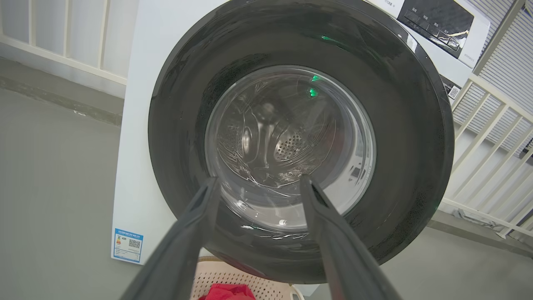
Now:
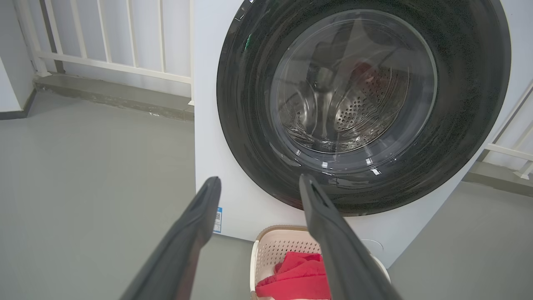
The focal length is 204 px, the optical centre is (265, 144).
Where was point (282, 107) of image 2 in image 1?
[224, 134]
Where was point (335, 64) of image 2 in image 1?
[279, 102]
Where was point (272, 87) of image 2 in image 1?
[216, 113]
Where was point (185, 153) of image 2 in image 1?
[110, 164]
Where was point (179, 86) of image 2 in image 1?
[115, 87]
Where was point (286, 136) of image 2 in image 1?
[225, 162]
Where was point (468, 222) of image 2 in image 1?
hidden
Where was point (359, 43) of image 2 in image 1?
[301, 86]
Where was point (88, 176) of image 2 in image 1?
out of view
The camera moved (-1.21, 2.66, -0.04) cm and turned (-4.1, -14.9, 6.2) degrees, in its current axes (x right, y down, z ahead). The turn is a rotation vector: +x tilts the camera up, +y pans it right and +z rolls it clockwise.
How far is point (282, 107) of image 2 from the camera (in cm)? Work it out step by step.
In image 1: (224, 134)
Lens distortion: small
Without the rotation = (224, 134) rotated by (4.1, 14.9, -6.2) degrees = (276, 121)
Parallax in y = 121 - 107 = 14 px
Pixels from centre = 121 - 144 = -23 px
Depth = (focal length · move down - pixels from centre · move ahead) / parallax = (204 · 2.66 - (-23) · (-0.04)) / 14 = (542.64 - 0.92) / 14 = 541.72 / 14 = 38.7 cm
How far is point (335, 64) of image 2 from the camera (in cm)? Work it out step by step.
In image 1: (279, 102)
Lens distortion: small
Without the rotation = (279, 102) rotated by (4.1, 14.9, -6.2) degrees = (329, 80)
Parallax in y = 80 - 64 = 16 px
Pixels from centre = 80 - 144 = -64 px
Depth = (focal length · move down - pixels from centre · move ahead) / parallax = (204 · 2.66 - (-64) · (-0.04)) / 16 = (542.64 - 2.56) / 16 = 540.08 / 16 = 33.8 cm
